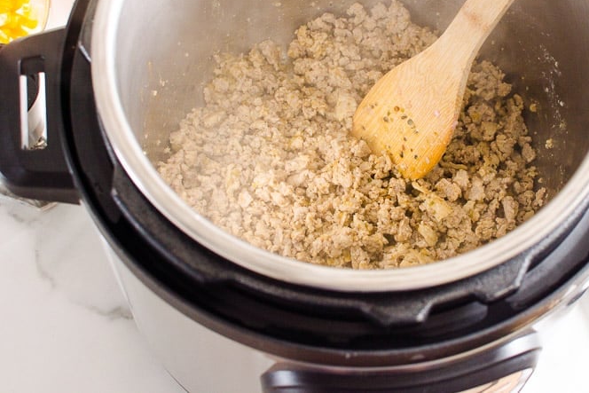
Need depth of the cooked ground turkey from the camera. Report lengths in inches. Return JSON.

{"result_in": 23.5}

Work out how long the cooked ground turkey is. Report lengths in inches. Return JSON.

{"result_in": 8.5}

